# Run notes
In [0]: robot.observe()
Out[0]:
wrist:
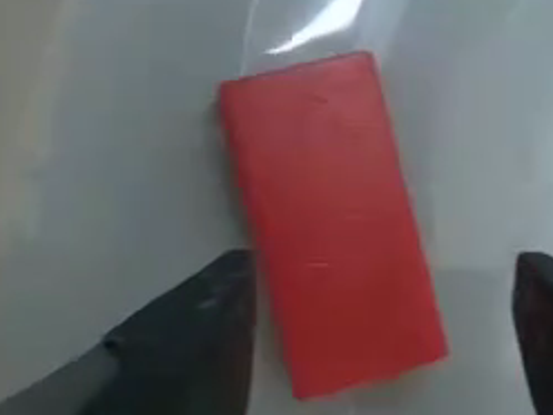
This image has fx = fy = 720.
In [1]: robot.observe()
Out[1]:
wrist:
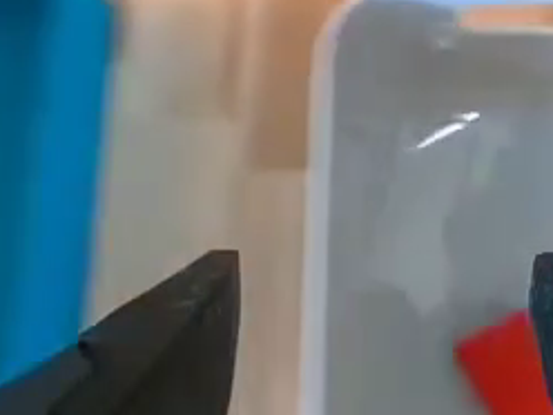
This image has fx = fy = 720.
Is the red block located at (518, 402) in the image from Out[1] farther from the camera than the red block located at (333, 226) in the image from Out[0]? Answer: Yes
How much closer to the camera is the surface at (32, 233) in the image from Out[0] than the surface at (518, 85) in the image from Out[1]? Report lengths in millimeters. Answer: 121 mm
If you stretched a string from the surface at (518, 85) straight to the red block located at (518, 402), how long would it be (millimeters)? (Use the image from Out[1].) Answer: 115 mm
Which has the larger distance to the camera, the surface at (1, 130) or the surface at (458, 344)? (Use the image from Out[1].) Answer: The surface at (1, 130)
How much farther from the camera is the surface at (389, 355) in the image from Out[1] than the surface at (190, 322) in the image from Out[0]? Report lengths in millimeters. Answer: 181 mm
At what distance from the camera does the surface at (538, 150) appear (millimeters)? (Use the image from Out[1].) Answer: 265 mm
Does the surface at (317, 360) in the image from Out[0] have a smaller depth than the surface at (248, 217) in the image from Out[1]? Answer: Yes
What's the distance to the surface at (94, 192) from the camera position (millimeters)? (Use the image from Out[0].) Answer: 144 mm
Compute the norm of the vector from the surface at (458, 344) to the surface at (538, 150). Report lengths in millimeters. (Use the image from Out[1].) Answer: 79 mm
